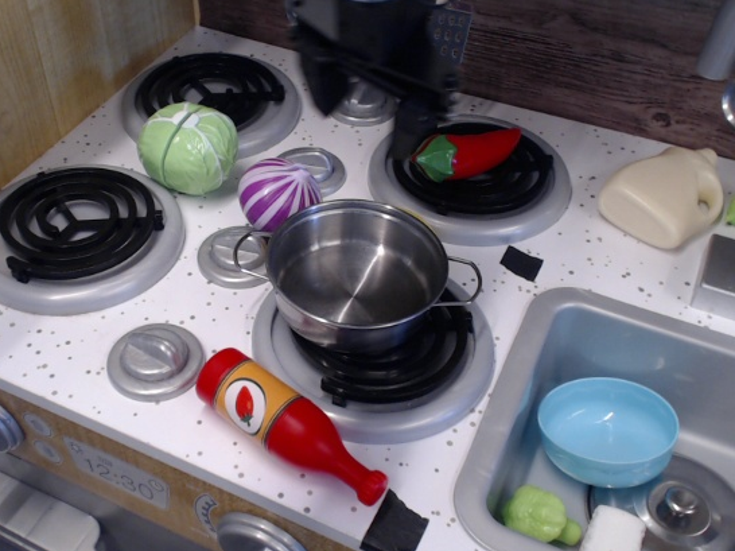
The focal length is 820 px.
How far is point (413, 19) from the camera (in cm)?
40.7
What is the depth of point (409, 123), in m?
0.420
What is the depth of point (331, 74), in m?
0.456
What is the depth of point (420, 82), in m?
0.401
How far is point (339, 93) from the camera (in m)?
0.477
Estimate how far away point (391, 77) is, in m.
0.424
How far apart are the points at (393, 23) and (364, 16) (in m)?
0.016
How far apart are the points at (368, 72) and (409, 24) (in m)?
0.033
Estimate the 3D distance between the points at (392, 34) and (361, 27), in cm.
1.6
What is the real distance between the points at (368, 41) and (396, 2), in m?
0.024
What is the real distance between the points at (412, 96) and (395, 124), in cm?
2.1
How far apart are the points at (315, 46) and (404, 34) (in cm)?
5.0
